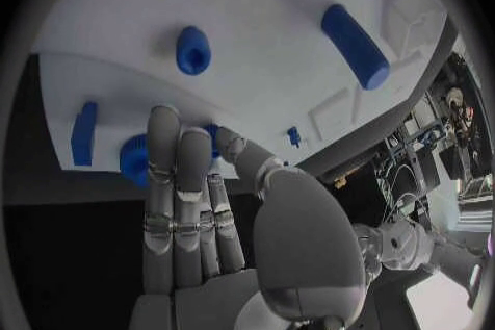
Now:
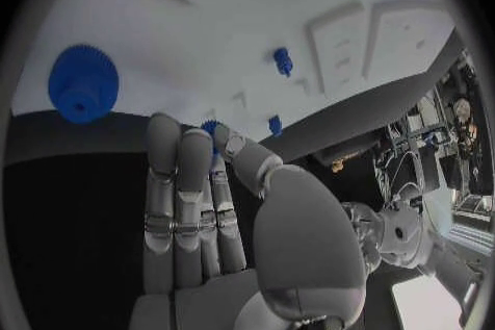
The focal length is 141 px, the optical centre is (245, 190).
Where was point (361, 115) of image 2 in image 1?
[355, 142]
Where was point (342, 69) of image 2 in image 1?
[335, 126]
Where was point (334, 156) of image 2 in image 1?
[336, 173]
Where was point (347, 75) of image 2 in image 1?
[340, 127]
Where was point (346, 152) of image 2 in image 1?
[348, 168]
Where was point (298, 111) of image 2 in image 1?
[303, 155]
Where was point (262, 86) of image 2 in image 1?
[278, 148]
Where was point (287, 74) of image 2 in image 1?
[297, 146]
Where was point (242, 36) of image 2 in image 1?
[269, 127]
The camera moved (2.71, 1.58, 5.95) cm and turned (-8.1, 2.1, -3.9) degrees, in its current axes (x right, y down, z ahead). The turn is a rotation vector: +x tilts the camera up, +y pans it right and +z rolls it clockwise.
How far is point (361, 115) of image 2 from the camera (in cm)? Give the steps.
Same point in image 1: (355, 142)
Lens distortion: too large to triangulate
Depth by eye ≈ 26.9 cm
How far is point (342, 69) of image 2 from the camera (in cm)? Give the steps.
Same point in image 1: (335, 126)
Lens distortion: too large to triangulate
Depth by eye ≈ 11.3 cm
